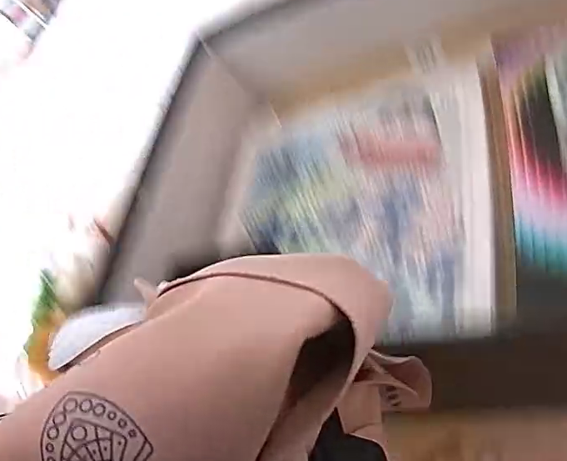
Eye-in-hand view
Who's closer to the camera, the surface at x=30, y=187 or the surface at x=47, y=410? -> The surface at x=47, y=410 sits closer.
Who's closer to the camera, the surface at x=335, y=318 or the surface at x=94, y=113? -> The surface at x=335, y=318 sits closer.
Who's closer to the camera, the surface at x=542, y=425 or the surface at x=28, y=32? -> The surface at x=542, y=425 sits closer.
